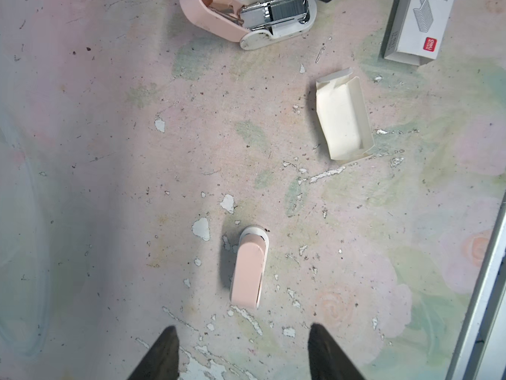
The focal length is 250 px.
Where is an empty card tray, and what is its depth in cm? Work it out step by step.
Pixel: (343, 122)
Edge pixels: (332, 73), (353, 160)
Span in pixels = sqrt((353 - 332)^2 + (160 - 73)^2) = 89 px
Physical span: about 7.0 cm
Depth = focal length * physical span / span in pixels = 250 * 7.0 / 89 = 19.7 cm
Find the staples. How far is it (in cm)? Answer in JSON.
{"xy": [286, 8], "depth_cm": 19.3}
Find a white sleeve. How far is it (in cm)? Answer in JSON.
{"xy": [419, 13], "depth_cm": 18.7}
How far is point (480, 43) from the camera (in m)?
0.198
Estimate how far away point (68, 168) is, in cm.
25.4
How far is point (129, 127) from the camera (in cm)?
24.2
